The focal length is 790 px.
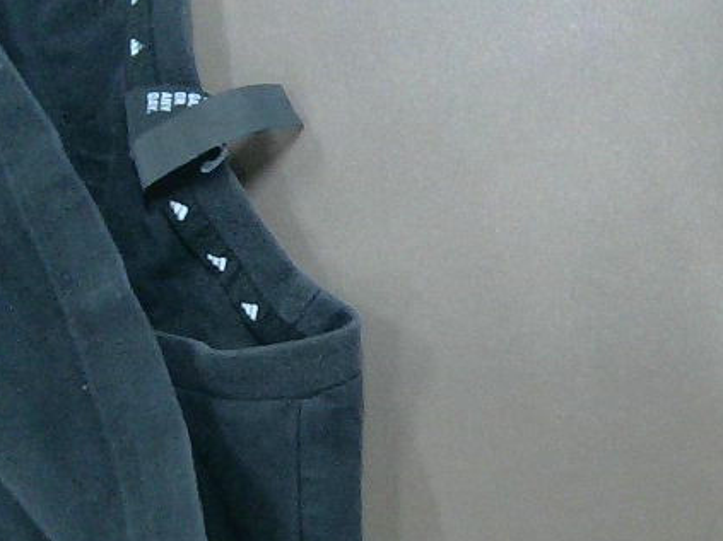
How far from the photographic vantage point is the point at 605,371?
22.2 centimetres

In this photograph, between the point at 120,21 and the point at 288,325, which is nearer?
the point at 288,325

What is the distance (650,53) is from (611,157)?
34 millimetres

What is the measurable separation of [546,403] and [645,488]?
35 millimetres

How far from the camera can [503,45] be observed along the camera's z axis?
244mm

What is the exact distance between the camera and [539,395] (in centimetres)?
22.4

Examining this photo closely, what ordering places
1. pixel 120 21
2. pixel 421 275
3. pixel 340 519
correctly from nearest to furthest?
pixel 340 519 < pixel 421 275 < pixel 120 21

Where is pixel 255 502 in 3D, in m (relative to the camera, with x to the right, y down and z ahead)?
(-0.029, 0.064, 0.216)

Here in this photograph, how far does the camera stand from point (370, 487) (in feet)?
0.745

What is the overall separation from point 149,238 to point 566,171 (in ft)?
0.418

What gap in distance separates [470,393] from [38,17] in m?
0.185

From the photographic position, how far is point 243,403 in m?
0.220

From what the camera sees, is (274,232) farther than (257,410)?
Yes

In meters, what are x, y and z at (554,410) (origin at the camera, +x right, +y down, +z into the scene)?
(0.055, 0.040, 0.222)

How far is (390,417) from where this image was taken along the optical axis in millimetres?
230

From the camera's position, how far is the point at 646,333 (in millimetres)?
221

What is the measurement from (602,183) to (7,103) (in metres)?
0.180

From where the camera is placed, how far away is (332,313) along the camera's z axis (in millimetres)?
230

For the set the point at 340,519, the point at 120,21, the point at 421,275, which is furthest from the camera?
the point at 120,21

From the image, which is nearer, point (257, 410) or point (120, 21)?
point (257, 410)

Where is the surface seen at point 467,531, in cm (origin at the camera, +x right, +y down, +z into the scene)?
(3.0, 7.3, 22.0)

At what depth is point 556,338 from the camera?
0.740 feet

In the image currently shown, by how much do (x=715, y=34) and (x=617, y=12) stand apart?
2.9 centimetres
